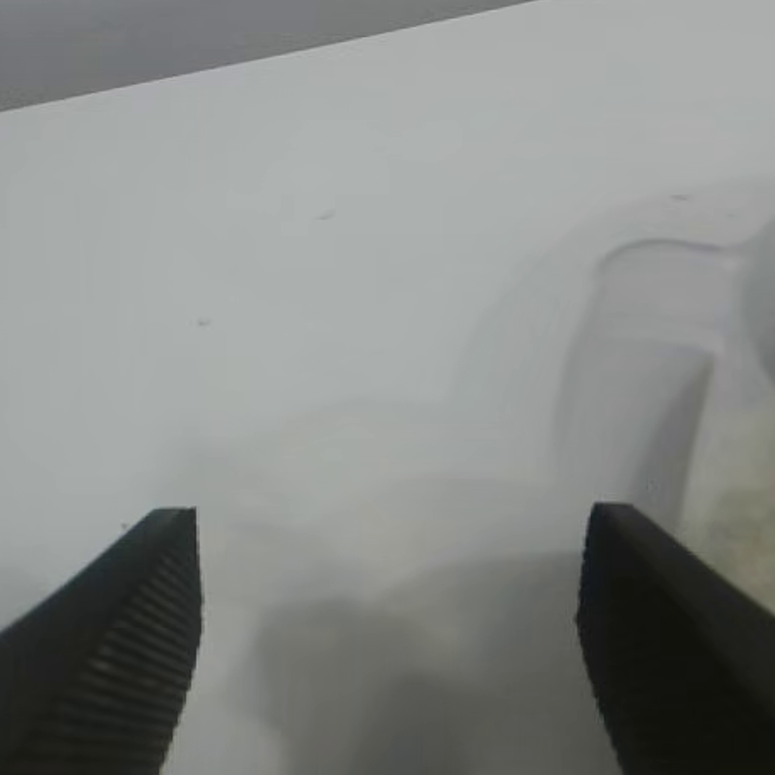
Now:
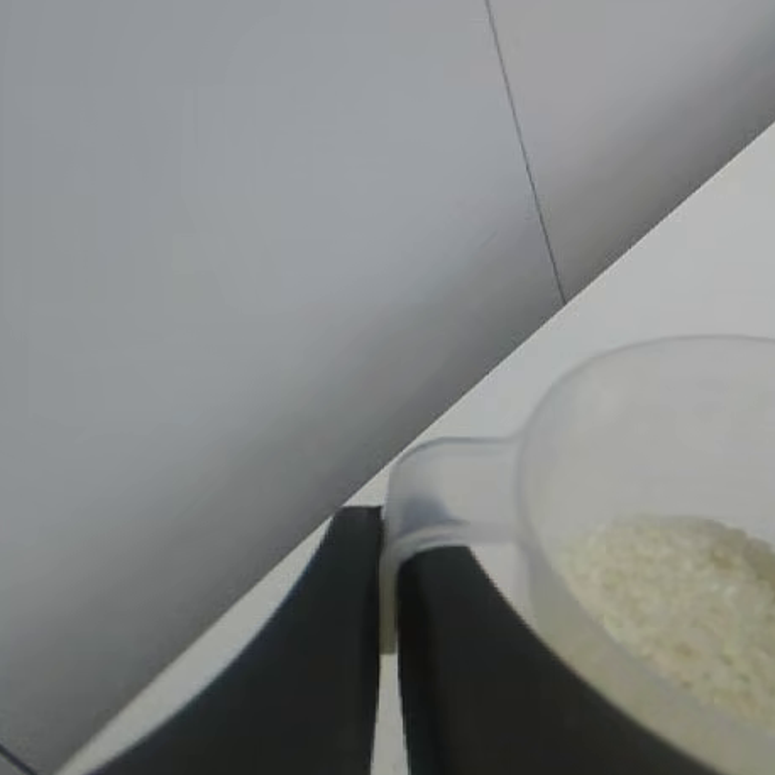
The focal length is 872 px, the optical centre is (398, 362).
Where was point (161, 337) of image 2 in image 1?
out of view
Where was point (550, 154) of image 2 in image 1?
out of view
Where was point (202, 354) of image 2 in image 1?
out of view
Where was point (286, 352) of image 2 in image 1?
out of view
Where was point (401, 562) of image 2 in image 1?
on the gripper
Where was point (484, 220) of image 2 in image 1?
out of view
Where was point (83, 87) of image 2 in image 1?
out of view
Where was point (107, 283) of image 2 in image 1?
out of view
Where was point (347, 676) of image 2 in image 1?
on the gripper
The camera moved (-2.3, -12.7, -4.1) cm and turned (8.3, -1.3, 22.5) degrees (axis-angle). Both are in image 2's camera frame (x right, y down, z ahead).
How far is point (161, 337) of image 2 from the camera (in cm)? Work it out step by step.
In image 1: out of view, so can't triangulate
Depth by eye ≈ 38.3 cm
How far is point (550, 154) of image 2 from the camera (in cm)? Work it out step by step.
In image 1: out of view, so can't triangulate
Depth by eye ≈ 50.7 cm
